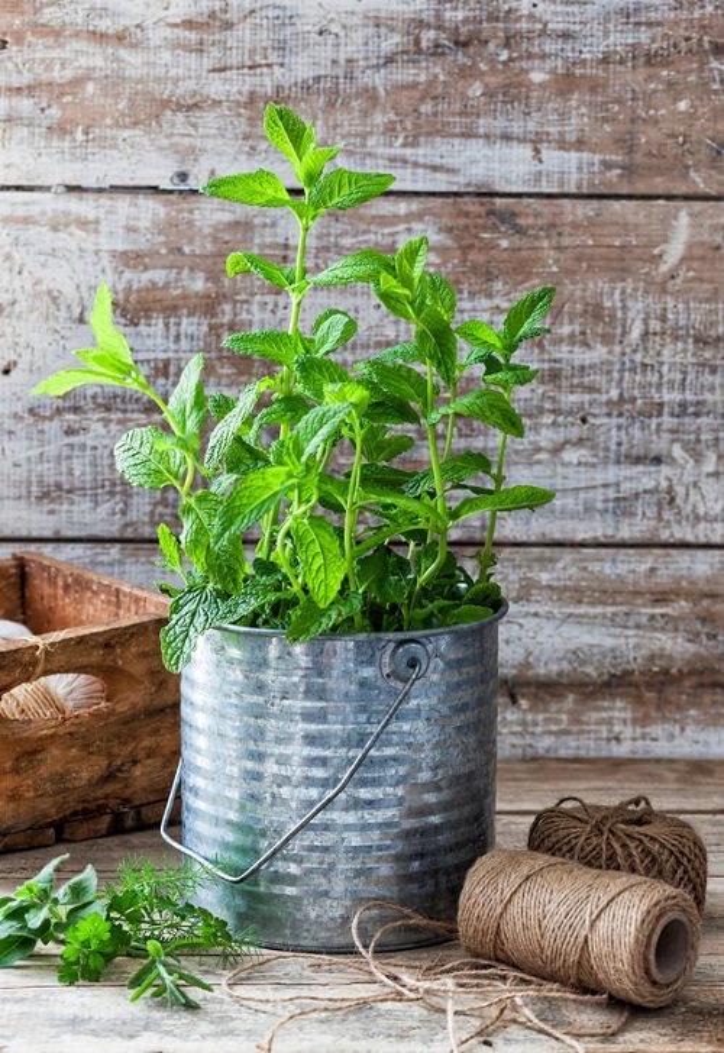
For the galvanized metal bucket seen at (336, 775), the width is 0.168 meters.
The range from the camera to the fresh herb sprig seen at (330, 435) is 1.012 meters.
